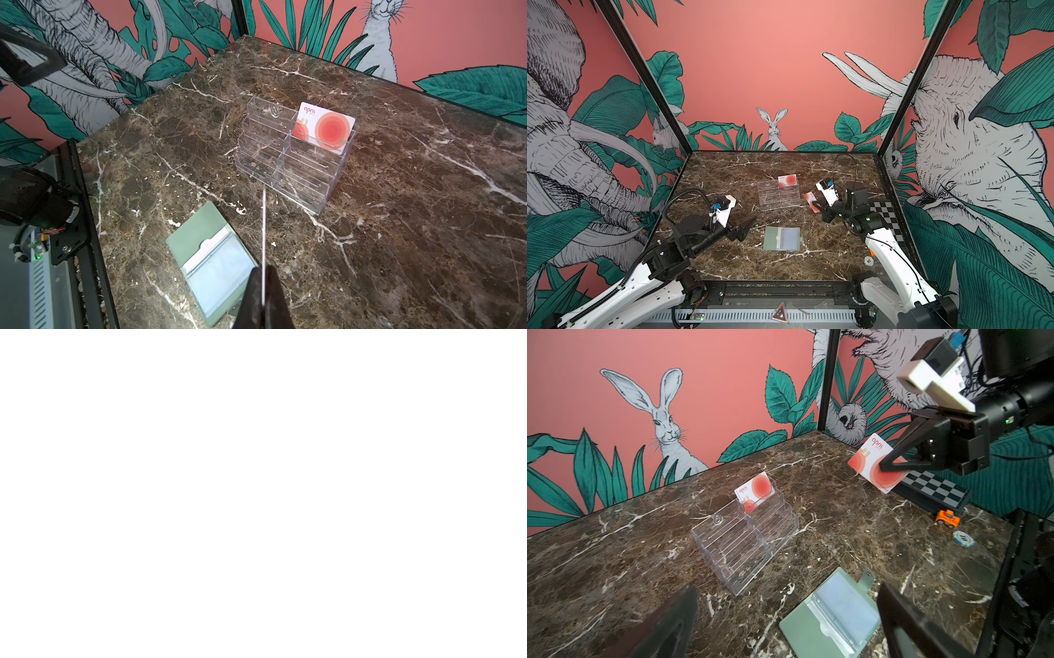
(1) Distance, please: fingertips to the wallet seen at 801,625.
Solution: about 26.2 centimeters
